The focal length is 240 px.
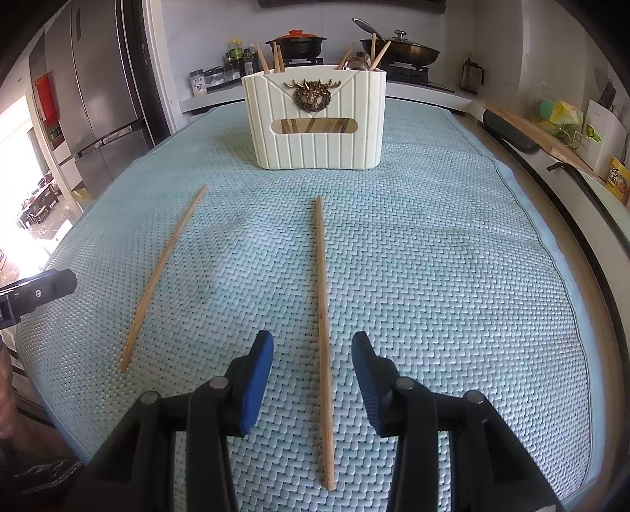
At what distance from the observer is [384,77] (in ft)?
0.61

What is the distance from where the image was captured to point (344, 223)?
21.2 cm

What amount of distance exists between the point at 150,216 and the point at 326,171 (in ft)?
0.75

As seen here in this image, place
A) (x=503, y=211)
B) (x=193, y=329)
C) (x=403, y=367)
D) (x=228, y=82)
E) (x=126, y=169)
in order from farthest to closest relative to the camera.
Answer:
1. (x=228, y=82)
2. (x=126, y=169)
3. (x=503, y=211)
4. (x=193, y=329)
5. (x=403, y=367)

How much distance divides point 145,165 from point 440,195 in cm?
53.1

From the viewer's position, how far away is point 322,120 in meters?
0.23

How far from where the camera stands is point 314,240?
0.657 feet

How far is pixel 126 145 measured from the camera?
0.75 metres

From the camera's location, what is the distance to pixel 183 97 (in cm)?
65.4

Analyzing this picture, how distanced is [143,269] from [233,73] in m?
1.08

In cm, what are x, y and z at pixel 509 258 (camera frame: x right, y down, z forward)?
(18.9, -1.4, 17.4)

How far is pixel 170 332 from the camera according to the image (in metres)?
0.15

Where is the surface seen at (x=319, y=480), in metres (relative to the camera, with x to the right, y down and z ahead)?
(0.004, 0.108, 0.091)

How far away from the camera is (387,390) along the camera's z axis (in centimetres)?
7.4

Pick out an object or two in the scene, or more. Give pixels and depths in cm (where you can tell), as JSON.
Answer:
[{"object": "pan", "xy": [405, 49]}, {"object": "fridge", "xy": [91, 98]}, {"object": "chopstick", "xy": [321, 275], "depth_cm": 17.3}, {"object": "cutting board", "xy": [531, 130]}, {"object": "cream utensil holder", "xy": [315, 117], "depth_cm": 22.5}, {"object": "pot", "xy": [295, 41]}]

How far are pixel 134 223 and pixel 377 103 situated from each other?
324 millimetres

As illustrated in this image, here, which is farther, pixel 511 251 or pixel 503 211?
pixel 503 211

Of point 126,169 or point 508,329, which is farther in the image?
point 126,169
